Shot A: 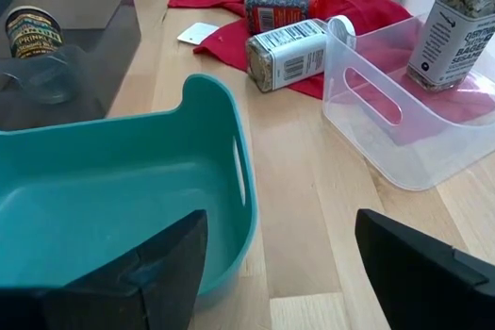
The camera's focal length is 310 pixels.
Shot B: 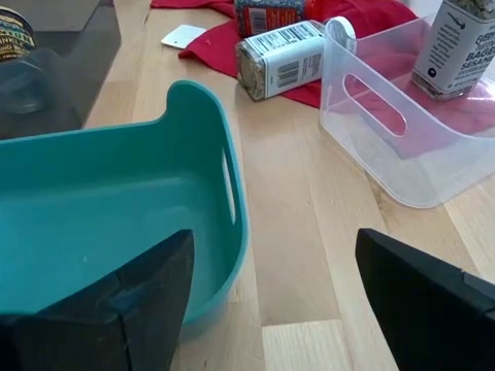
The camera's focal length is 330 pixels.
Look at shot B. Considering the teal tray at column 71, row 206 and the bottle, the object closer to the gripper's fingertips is the teal tray.
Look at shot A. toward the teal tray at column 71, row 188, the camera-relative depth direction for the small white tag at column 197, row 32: closer
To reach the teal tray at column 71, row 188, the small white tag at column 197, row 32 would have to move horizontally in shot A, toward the left.
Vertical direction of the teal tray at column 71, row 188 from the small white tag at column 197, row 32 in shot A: down
